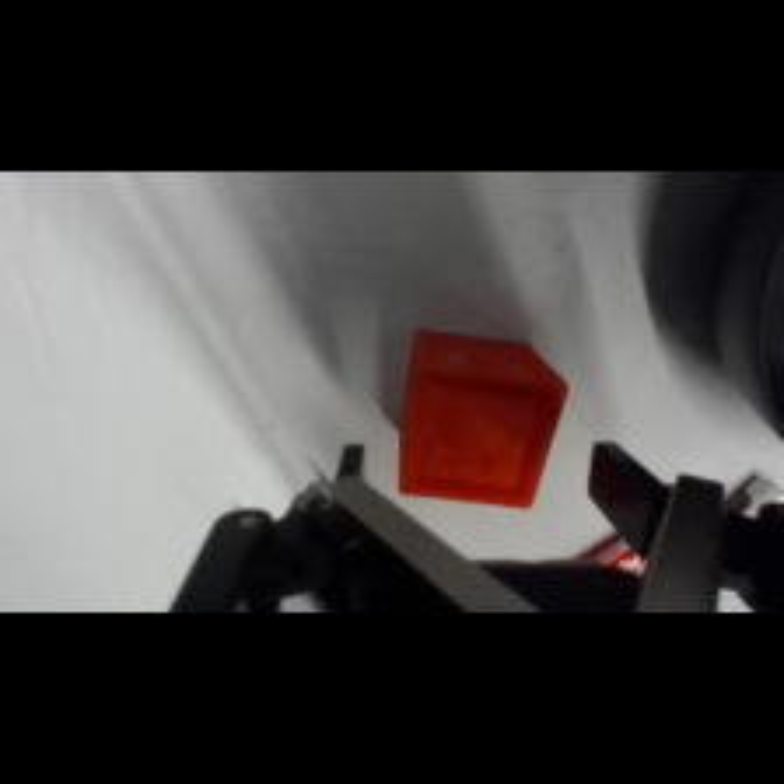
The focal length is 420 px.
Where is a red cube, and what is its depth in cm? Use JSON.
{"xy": [481, 421], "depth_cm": 15.9}
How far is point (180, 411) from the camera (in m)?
0.21
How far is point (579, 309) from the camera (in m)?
0.19
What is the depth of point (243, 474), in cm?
22.8
